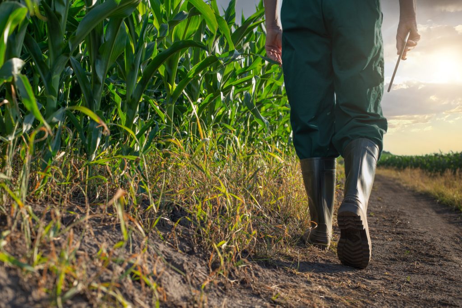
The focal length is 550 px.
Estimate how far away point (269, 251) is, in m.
1.927
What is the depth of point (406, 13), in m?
2.286
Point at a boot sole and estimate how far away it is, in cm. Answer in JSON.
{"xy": [353, 237], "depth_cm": 191.4}
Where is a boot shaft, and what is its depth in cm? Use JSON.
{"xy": [360, 170], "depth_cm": 201.4}
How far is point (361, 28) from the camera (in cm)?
212.3
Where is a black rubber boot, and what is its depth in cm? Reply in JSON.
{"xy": [357, 203], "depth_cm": 191.1}
